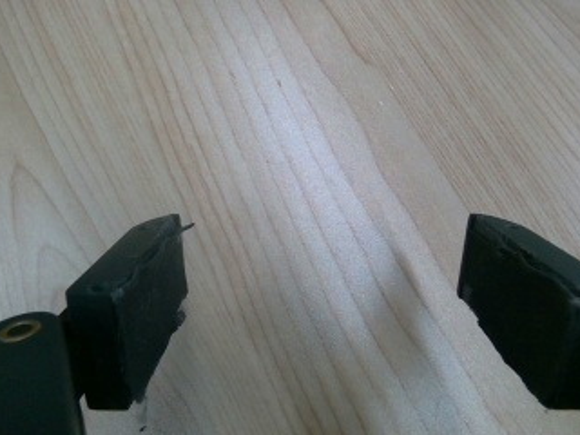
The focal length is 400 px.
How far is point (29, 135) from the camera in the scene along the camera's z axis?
0.135m

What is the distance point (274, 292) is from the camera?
12.6 centimetres

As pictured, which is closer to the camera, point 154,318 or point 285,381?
point 154,318

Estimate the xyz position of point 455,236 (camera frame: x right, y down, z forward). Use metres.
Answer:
(0.056, 0.006, 0.134)

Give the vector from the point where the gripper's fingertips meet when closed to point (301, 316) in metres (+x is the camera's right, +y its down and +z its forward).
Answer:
(-0.005, 0.025, 0.013)

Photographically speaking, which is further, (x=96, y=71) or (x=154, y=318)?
(x=96, y=71)

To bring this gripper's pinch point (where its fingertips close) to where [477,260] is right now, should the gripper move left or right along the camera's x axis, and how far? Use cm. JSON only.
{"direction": "right", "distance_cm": 3.3}

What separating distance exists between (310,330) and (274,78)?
9.0 cm

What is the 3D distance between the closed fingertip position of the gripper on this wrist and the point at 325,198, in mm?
26

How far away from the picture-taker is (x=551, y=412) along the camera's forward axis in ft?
0.393

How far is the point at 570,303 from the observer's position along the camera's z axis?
0.064 metres

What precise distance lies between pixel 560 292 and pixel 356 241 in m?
0.070

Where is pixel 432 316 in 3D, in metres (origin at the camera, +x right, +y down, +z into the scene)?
(0.046, 0.032, 0.127)

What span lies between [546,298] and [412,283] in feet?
0.200

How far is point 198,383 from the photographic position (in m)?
0.119

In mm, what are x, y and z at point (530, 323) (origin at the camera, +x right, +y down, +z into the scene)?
(45, 20, 73)

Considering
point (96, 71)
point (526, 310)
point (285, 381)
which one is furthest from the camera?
point (96, 71)

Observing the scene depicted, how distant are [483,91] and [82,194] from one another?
0.148 meters

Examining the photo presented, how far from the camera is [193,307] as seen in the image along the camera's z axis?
0.407 feet

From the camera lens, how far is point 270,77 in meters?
0.144

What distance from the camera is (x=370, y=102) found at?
144 mm

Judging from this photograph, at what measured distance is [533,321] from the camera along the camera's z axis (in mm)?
72

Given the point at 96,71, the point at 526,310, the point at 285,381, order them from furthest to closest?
the point at 96,71 > the point at 285,381 > the point at 526,310

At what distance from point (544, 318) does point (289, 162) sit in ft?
0.294

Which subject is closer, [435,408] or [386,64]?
[435,408]

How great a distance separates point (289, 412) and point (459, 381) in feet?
0.177

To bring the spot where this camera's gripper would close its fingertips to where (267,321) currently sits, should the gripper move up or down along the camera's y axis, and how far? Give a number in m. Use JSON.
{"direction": "down", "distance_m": 0.026}
